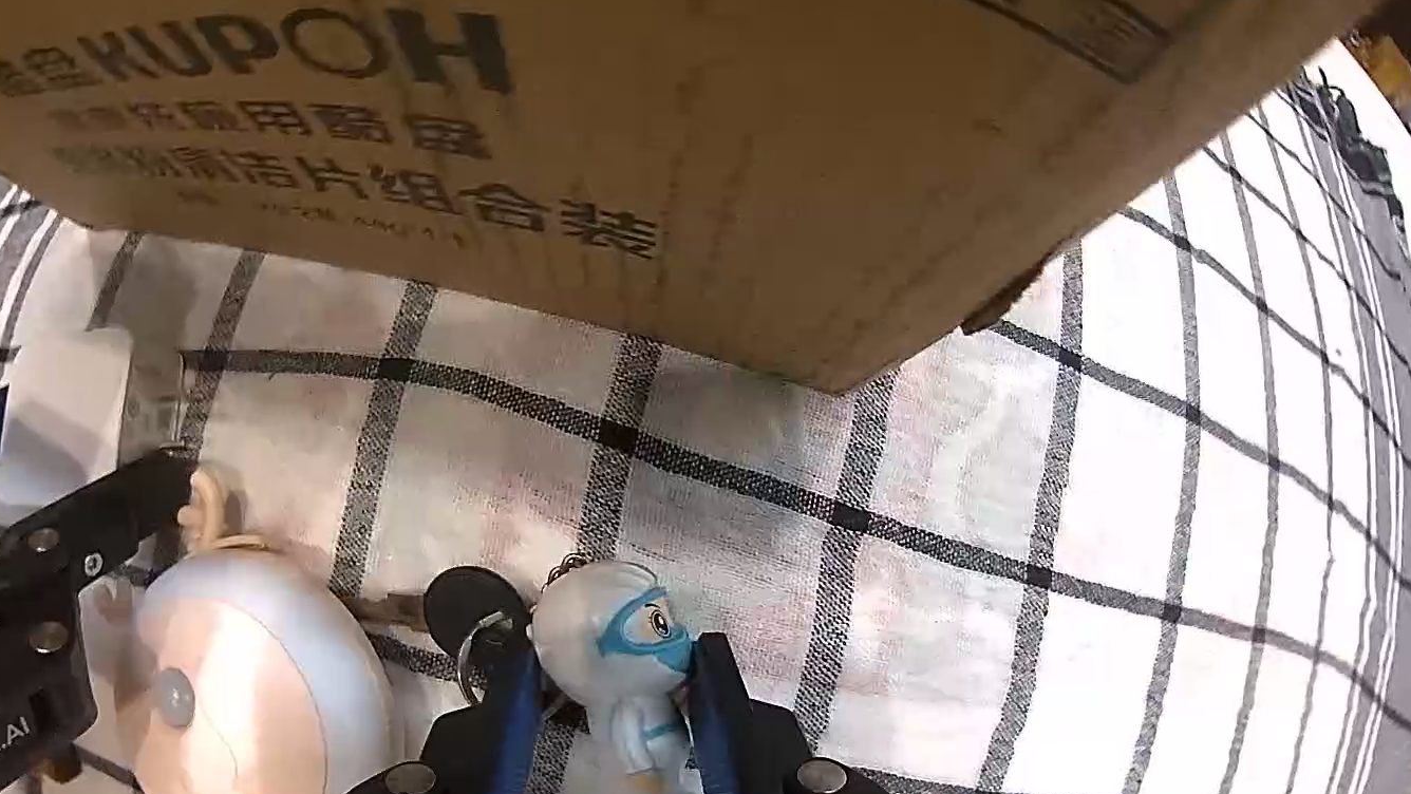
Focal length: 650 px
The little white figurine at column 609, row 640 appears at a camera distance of 10 cm.
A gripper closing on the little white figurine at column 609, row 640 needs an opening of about 2 cm.
